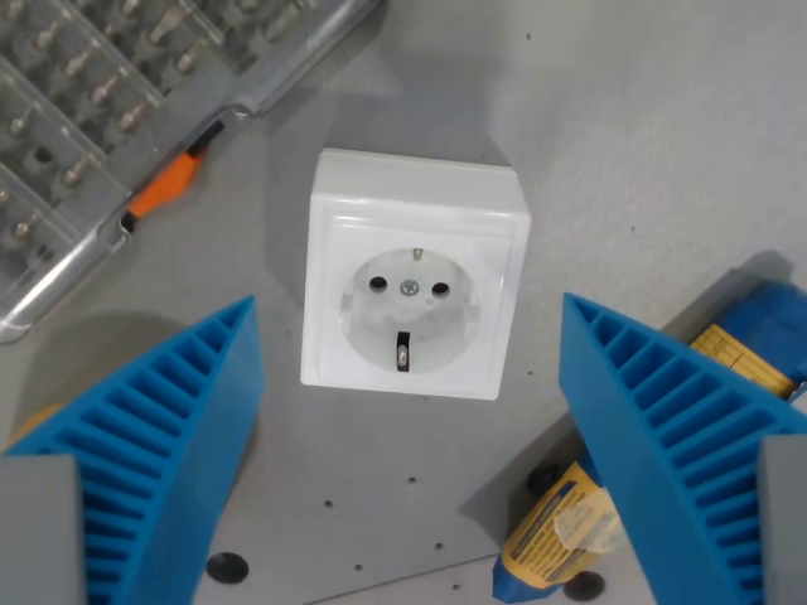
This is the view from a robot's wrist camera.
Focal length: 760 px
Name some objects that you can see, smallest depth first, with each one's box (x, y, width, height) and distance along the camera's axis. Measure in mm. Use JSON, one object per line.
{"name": "blue yellow power connector", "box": [493, 282, 314, 323], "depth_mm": 109}
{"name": "white power socket", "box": [301, 150, 230, 250], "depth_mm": 227}
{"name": "yellow round object", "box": [6, 402, 60, 47], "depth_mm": 283}

